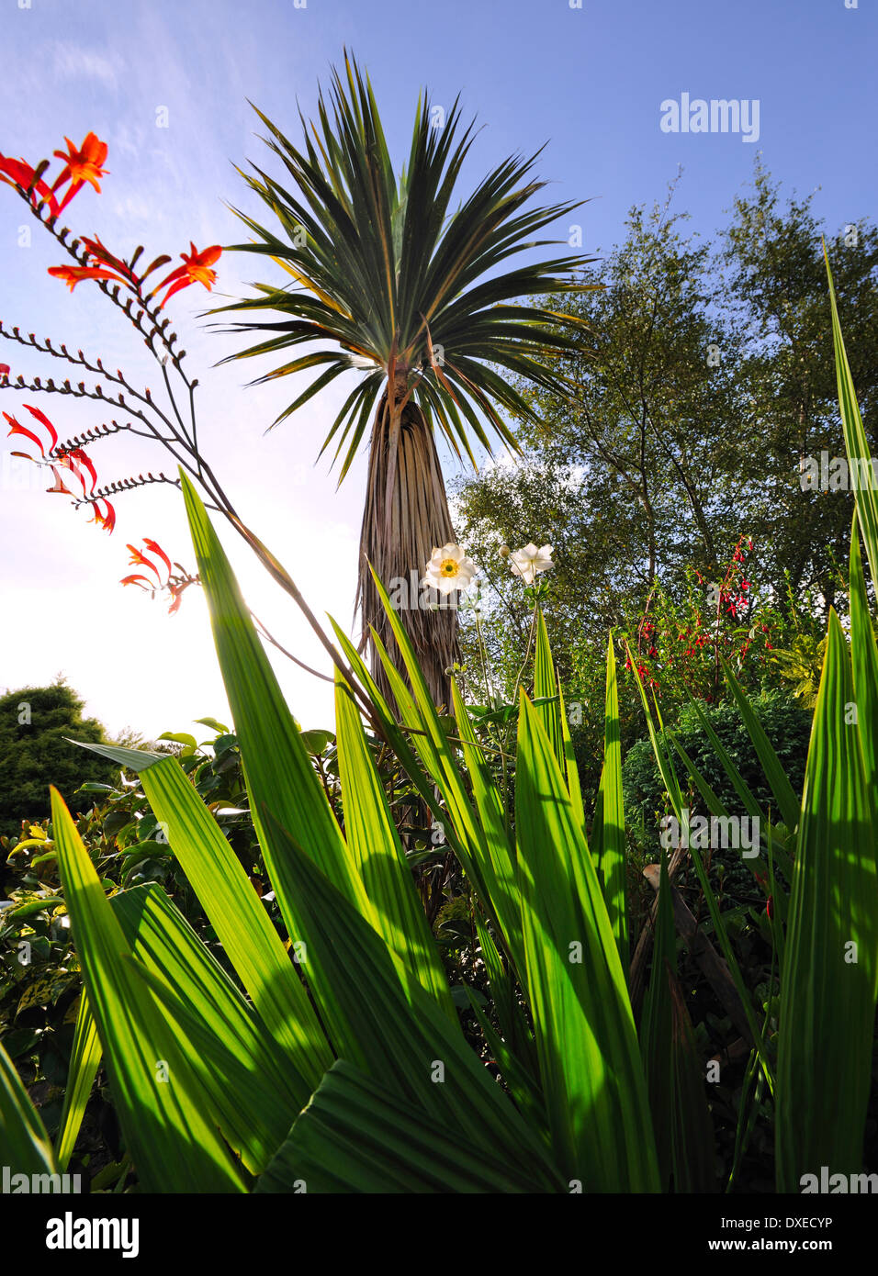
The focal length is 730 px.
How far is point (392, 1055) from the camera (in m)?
0.31
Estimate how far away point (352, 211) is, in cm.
277.9
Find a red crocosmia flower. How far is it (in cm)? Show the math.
Position in the image: (82, 274)
Edges: (49, 272), (127, 281)
Size in pixels = √((127 - 49)² + (281 - 272)²) = 79 px
Actual size ≈ 5.2 cm
Depth = focal length × actual size / size in pixels = 730 × 5.2 / 79 = 48.1 cm
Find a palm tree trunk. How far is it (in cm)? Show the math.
Position in the image: (406, 548)
Edges: (386, 395), (436, 703)
Size in pixels = √((436 - 386)² + (703 - 395)²) = 312 px
Actual size ≈ 116.0 cm
Depth = focal length × actual size / size in pixels = 730 × 116.0 / 312 = 271.4 cm
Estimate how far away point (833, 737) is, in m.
0.32
